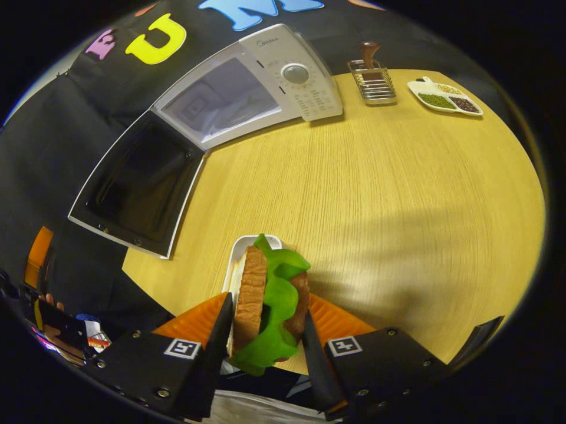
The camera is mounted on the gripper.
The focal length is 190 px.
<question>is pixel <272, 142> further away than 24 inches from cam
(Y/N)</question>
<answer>N</answer>
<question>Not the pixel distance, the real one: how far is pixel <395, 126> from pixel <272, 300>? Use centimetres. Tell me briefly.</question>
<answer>distance from pixel <395, 126> to pixel <272, 300> is roughly 36.6 centimetres</answer>
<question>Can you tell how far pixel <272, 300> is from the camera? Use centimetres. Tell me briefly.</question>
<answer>From the lens, pixel <272, 300> is about 10.4 centimetres away.</answer>
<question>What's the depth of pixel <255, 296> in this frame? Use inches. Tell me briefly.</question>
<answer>Seen from the camera, pixel <255, 296> lies at a depth of 4.1 inches.</answer>
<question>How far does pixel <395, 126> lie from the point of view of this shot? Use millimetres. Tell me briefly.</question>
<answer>In camera coordinates, pixel <395, 126> has a depth of 271 millimetres.</answer>
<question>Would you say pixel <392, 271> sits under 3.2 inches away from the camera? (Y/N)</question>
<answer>N</answer>
